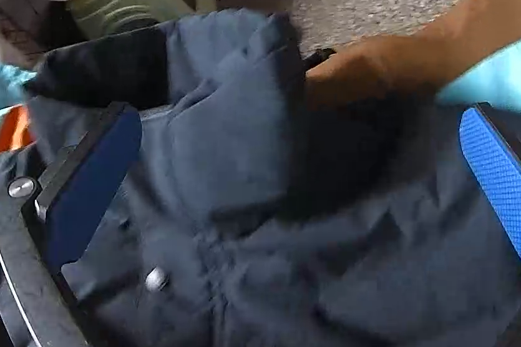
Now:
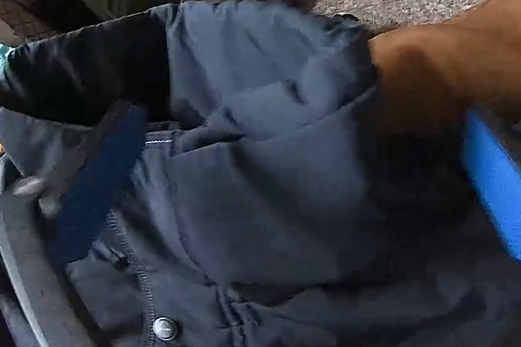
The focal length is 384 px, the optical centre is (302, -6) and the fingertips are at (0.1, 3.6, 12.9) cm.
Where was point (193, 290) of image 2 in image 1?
[181, 239]
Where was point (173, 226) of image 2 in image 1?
[168, 178]
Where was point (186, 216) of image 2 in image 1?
[178, 163]
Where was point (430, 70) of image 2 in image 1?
[371, 70]
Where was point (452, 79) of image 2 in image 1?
[384, 74]
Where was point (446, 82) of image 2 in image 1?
[380, 77]
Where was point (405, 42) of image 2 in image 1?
[356, 51]
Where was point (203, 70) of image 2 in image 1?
[193, 63]
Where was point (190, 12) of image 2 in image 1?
[185, 23]
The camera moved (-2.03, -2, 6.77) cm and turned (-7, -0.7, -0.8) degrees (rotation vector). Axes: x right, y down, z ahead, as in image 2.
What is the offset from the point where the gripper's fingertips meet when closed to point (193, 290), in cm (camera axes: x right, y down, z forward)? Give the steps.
Match in image 1: (181, 239)
Lens distortion: too large to triangulate
Depth ≈ 13.9 cm
Right of the camera ≈ -5.2 cm
Down from the camera ≈ 14.3 cm
Offset = (right, down, depth) − fingertips = (-5.2, 14.3, 13.9) − (0.1, 3.6, 12.9) = (-5.3, 10.7, 1.0) cm
Would closing now pinch that exact spot? no
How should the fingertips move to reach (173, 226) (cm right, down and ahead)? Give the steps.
Match in image 1: (168, 178)
Lens distortion: too large to triangulate
Depth ≈ 14.0 cm
Right of the camera ≈ -5.7 cm
Down from the camera ≈ 10.2 cm
Offset = (right, down, depth) − fingertips = (-5.7, 10.2, 14.0) − (0.1, 3.6, 12.9) = (-5.8, 6.6, 1.1) cm
Would closing now pinch that exact spot? no
